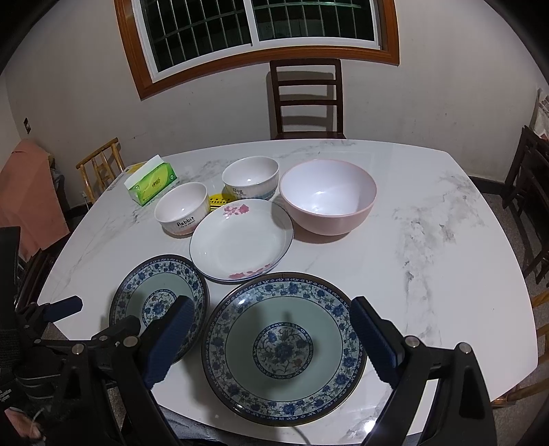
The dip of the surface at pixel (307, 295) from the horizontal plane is 22 degrees.
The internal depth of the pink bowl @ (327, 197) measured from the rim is 8.1cm.
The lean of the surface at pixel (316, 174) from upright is 21 degrees.
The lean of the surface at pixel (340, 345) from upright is 74 degrees.
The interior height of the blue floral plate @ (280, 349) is 1.7cm.
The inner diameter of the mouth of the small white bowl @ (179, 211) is 10.7cm.
